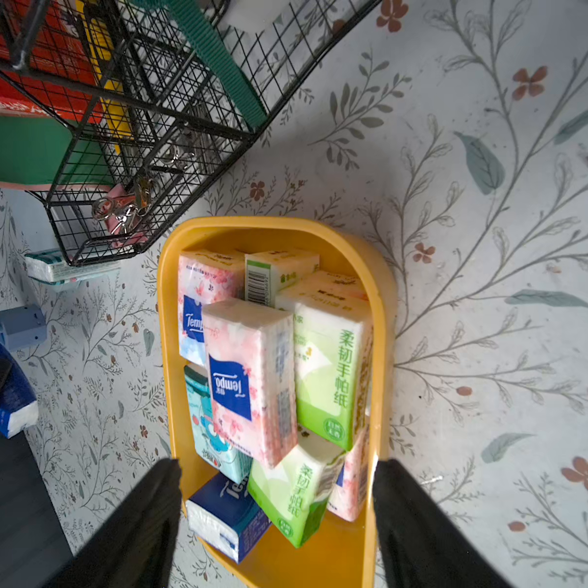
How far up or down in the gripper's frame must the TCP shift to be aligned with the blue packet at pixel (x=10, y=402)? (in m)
0.137 m down
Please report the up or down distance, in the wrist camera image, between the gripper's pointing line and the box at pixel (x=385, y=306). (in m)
0.013 m up
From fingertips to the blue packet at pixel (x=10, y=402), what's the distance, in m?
0.331 m
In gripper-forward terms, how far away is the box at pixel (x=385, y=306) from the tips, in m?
0.071 m
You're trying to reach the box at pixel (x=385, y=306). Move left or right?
Right
